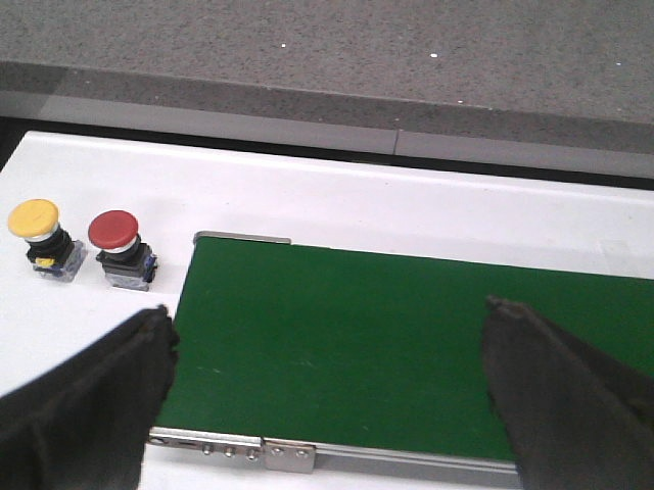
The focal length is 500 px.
The yellow button seen at [35, 216]: nearer than 7 inches to the end effector's fingertips?
No.
I need to line up with the red button seen at [114, 229]. How far sideways? Measure in inches.
With respect to the gripper tips, the lateral displacement of the red button seen at [114, 229] is 7 inches to the left.
Compute the distance along the gripper's forward axis from the finger tips to the red button seen at [114, 229]. Measure in inches.
Along where the gripper points, the separation between its tips and the red button seen at [114, 229] is 11 inches.
